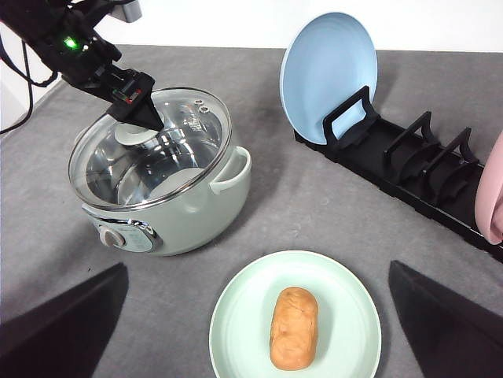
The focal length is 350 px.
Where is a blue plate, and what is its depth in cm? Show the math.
Location: (331, 59)
Edges: (285, 113), (368, 35)
Apparent size = √((368 − 285)² + (113 − 35)²) = 114 px
Real size ≈ 18.9 cm
Distance from the camera = focal length × real size / apparent size = 350 × 18.9 / 114 = 58.0 cm
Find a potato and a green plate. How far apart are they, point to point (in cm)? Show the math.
Potato: pixel (294, 326), depth ≈ 39.1 cm
Green plate: pixel (348, 350), depth ≈ 40.7 cm
Offset in the image plane ≈ 7.1 cm
Depth offset = 40.7 − 39.1 = 1.6 cm
Total distance = √(offset in the image plane² + depth offset²) = √(7.1² + 1.6²) = 7.3 cm
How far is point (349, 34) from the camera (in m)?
0.566
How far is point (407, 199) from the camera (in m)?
0.512
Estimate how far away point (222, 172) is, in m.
0.466
